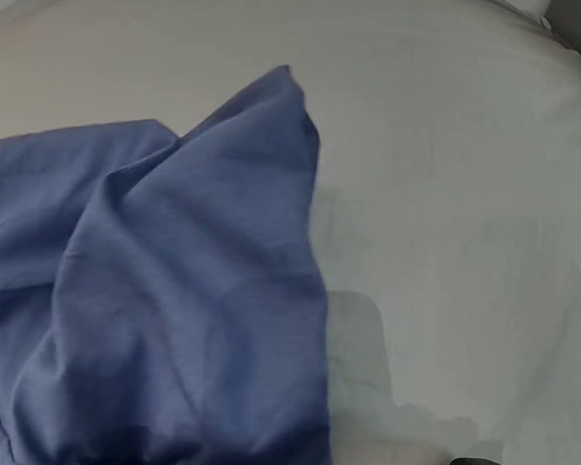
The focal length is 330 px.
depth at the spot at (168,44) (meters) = 0.244
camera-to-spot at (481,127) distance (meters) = 0.198
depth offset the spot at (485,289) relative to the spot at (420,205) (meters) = -0.023
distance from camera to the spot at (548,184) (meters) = 0.175
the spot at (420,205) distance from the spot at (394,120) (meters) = 0.068
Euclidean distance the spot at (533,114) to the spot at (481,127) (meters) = 0.097
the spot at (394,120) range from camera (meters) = 0.186
